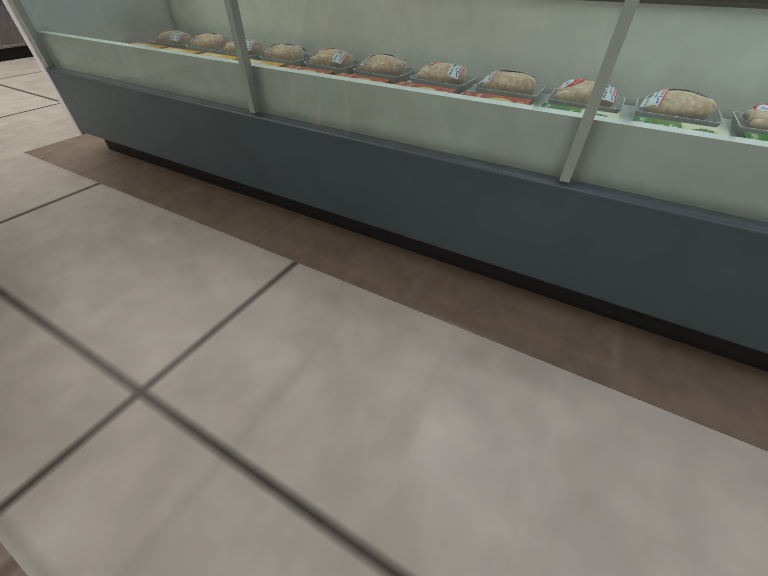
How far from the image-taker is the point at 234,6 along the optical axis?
3.711ft

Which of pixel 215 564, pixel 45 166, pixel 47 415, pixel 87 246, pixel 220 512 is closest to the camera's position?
pixel 215 564

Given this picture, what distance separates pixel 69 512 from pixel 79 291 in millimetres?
808

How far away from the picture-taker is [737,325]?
3.067 ft

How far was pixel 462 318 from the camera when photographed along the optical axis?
1.192m

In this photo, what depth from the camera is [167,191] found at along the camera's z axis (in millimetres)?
1823

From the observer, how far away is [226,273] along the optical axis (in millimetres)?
1355

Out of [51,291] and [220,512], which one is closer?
[220,512]

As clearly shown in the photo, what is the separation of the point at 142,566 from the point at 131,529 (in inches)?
3.24

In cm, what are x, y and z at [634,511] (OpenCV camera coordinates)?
(54.9, 49.0, 77.8)

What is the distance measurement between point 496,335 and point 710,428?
57.2 cm

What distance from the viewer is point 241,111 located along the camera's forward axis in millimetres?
1381

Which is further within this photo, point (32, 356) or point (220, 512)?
point (32, 356)

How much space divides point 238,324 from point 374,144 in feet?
2.425

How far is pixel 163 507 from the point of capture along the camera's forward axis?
2.552 feet

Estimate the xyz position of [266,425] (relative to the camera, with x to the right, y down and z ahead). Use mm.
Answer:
(-303, 355, 916)

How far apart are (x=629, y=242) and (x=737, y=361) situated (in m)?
0.550

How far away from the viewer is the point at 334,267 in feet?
4.542

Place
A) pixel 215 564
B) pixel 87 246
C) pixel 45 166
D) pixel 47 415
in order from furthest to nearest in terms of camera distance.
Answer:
pixel 45 166 → pixel 87 246 → pixel 47 415 → pixel 215 564

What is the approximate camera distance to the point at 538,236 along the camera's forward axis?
3.488 feet

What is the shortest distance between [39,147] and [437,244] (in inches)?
104.24

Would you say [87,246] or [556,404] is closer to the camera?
[556,404]

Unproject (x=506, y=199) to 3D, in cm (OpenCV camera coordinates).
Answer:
(36.0, -26.0, 104.4)
